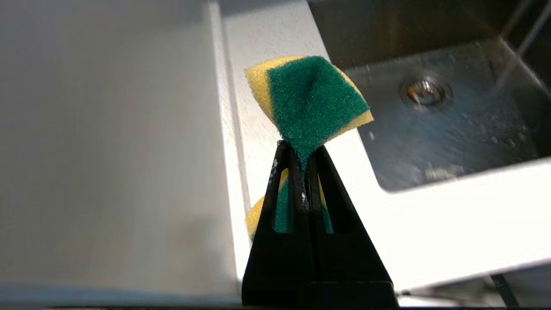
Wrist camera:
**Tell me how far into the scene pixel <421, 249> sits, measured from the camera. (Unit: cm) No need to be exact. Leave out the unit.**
29

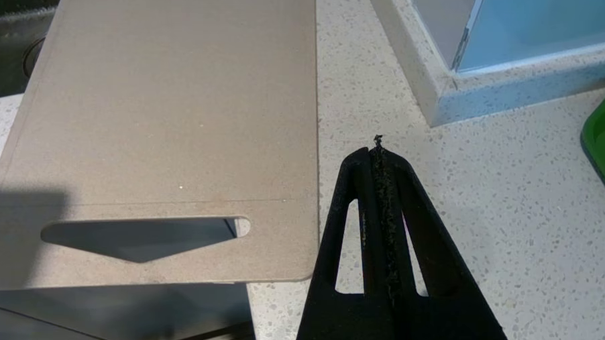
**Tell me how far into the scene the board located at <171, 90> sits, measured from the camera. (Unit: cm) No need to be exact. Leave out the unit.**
39

